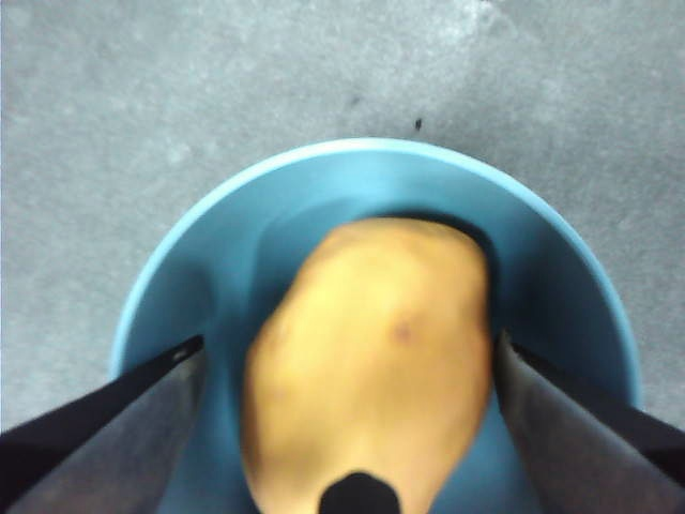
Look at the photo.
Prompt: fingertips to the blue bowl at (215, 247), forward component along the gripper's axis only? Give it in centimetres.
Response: ~0.6cm

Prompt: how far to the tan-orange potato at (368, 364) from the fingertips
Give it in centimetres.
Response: ~2.6cm

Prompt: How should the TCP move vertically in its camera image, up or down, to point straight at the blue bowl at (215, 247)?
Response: up

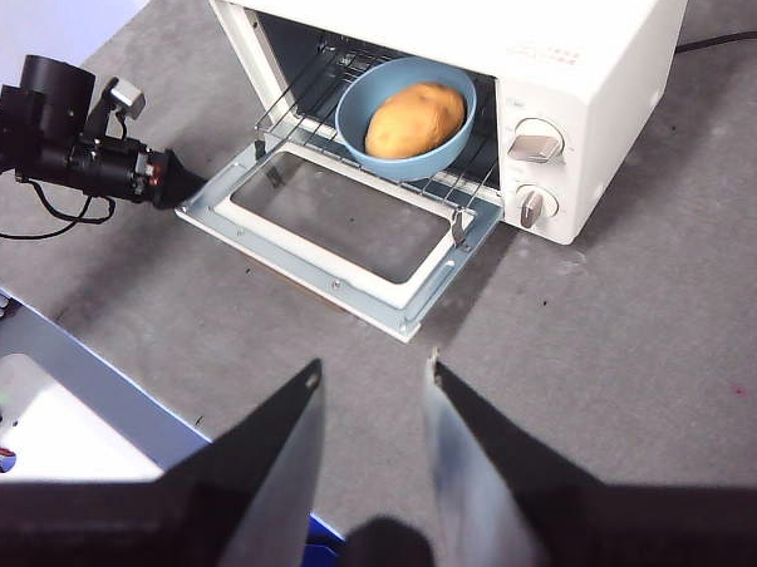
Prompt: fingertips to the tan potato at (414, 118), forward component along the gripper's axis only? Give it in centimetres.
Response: ~35.9cm

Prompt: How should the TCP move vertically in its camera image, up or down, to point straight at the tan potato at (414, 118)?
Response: up

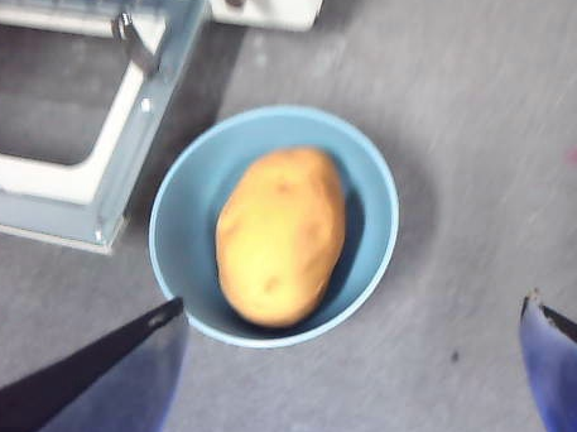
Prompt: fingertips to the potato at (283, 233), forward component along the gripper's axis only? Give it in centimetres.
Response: ~12.9cm

